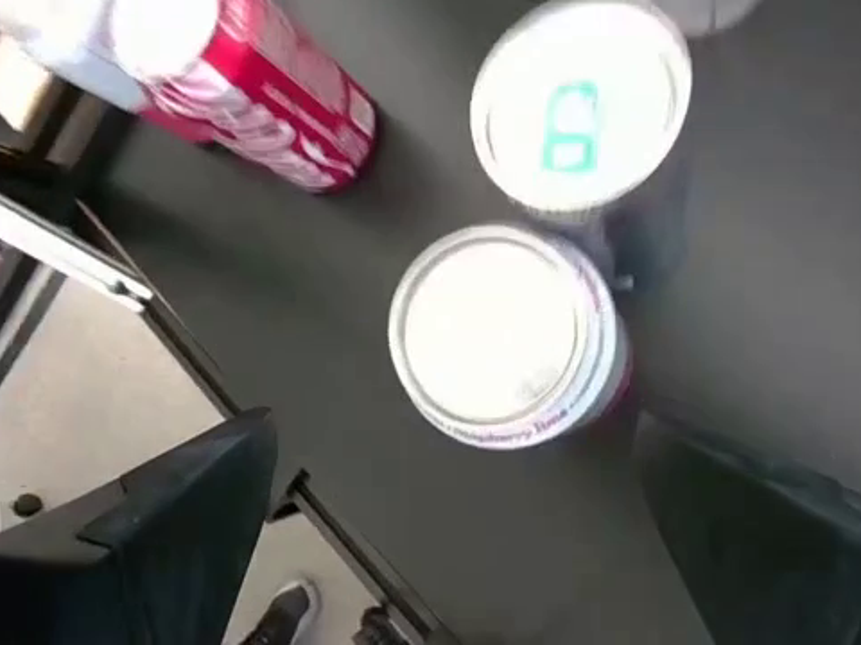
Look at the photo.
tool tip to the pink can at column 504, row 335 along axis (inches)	2.1
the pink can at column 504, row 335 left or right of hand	right
